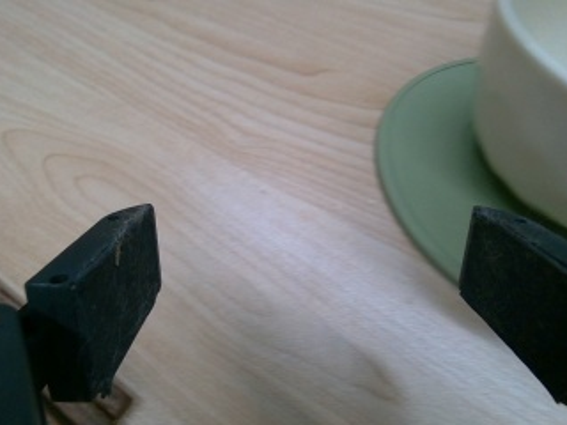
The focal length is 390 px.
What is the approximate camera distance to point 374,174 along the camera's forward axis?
0.171 metres

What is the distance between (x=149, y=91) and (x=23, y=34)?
0.100 metres

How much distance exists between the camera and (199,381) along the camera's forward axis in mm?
122

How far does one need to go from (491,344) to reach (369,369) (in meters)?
0.043

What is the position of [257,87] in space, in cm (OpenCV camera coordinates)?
(-1.4, -6.6, 20.3)

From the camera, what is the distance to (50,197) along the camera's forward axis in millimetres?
161

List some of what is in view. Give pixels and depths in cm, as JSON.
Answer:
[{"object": "bowl", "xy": [557, 151], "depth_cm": 11.2}]

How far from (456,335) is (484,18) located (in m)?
0.212

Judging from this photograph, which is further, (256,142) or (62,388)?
(256,142)

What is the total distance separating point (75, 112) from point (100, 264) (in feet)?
0.496

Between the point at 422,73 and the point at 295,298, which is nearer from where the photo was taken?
the point at 295,298

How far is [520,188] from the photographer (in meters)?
0.137

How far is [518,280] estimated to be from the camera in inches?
3.13

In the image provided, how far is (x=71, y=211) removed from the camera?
0.157 meters

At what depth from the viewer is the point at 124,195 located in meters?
0.162

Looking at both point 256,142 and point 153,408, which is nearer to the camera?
point 153,408

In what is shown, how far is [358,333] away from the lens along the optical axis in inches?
5.18

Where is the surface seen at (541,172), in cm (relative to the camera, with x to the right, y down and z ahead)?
(8.2, -1.3, 12.3)
